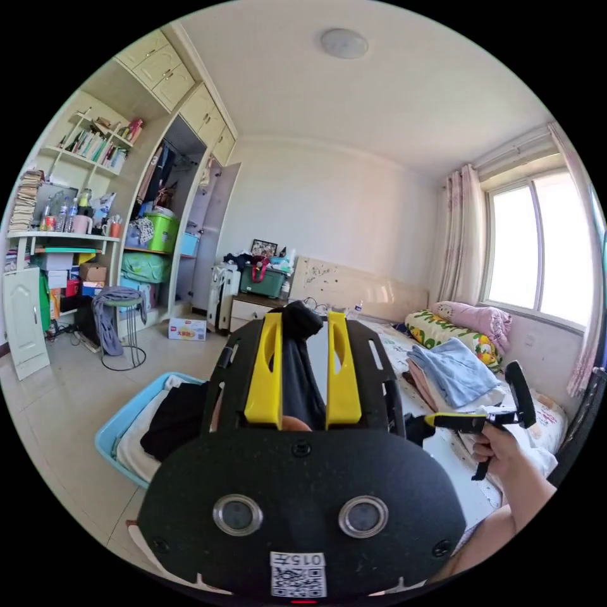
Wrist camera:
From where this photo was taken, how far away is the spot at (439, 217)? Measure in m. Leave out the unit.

2.30

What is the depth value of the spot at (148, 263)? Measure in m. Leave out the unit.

1.48

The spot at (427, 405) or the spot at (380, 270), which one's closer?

spot at (427, 405)

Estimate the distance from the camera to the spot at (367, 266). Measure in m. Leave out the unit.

2.50

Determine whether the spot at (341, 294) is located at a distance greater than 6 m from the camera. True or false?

False

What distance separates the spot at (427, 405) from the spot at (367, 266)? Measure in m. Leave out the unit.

2.22

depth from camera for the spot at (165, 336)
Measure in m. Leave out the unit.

1.61

